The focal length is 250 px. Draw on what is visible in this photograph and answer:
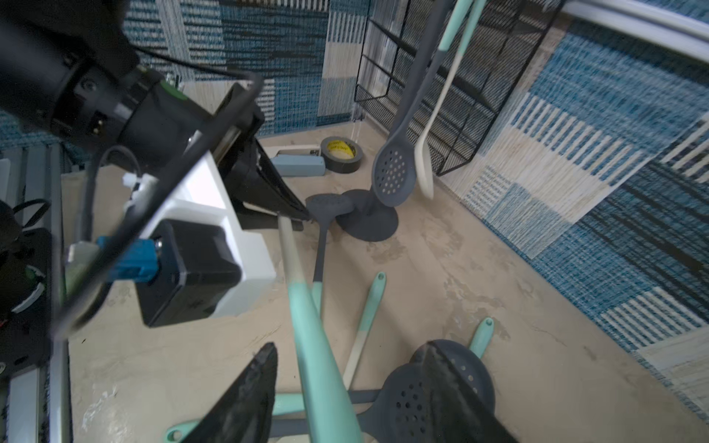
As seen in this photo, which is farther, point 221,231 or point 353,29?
point 353,29

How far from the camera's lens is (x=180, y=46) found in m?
0.489

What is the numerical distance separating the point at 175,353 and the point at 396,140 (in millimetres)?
409

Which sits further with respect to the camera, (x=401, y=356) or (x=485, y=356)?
(x=485, y=356)

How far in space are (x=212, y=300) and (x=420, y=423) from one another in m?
0.289

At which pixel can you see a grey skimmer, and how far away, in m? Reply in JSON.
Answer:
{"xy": [393, 177], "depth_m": 0.426}

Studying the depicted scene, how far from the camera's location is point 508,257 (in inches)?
21.29

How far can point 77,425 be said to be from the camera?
0.253 metres

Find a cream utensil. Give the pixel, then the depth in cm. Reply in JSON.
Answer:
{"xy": [423, 177], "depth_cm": 40.3}

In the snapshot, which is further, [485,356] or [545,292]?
[545,292]

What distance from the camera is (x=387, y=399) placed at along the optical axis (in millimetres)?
302

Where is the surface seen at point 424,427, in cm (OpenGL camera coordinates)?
(8.4, -21.9, -28.0)

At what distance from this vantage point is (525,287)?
0.497 metres

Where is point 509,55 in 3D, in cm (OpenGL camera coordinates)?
(30.4, 29.2, -47.6)

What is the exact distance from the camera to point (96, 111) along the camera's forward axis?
0.448 feet

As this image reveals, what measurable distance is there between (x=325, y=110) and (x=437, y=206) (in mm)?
453

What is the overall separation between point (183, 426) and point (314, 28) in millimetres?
735

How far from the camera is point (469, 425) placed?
0.202 ft

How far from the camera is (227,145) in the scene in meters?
0.170
